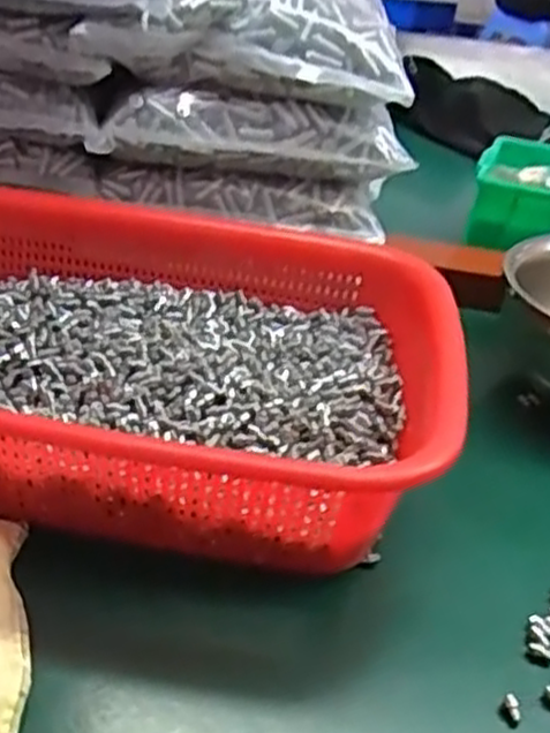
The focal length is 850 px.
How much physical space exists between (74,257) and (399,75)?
19.7cm

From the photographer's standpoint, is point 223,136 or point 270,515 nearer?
point 270,515

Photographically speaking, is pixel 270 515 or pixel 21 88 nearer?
pixel 270 515

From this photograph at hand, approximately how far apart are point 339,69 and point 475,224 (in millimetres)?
197

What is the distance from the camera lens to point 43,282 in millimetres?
448

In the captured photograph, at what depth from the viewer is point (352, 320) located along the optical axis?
1.526 feet

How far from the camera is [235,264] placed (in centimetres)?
48.3

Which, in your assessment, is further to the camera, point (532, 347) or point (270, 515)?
point (532, 347)

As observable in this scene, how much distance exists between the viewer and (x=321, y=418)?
0.381 meters

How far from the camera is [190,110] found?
0.502 m

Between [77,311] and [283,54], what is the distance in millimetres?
180

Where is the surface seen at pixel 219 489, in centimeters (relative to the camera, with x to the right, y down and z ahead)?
(-2.2, 4.7, 32.6)

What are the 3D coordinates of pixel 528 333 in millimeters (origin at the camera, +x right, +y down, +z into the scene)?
(137, -16, 510)

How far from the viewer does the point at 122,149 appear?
1.668 feet

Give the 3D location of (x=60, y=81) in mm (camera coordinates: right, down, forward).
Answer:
(-125, -163, 498)

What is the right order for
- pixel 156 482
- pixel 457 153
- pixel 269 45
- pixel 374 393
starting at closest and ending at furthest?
pixel 156 482
pixel 374 393
pixel 269 45
pixel 457 153

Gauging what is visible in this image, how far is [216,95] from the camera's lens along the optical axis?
503mm

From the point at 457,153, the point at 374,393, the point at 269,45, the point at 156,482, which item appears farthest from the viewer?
the point at 457,153

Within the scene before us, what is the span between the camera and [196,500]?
331 millimetres

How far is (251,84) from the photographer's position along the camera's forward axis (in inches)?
19.40

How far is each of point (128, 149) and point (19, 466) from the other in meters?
0.246

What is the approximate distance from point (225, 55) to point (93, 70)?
0.072m

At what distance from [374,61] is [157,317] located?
0.596 ft
